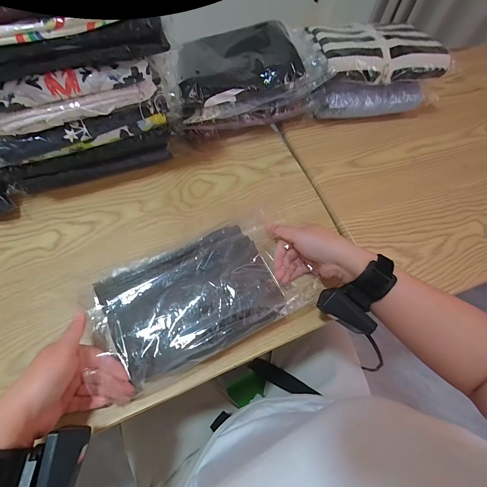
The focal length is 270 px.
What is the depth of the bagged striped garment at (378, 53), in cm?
51.5
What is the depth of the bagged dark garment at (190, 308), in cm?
35.5
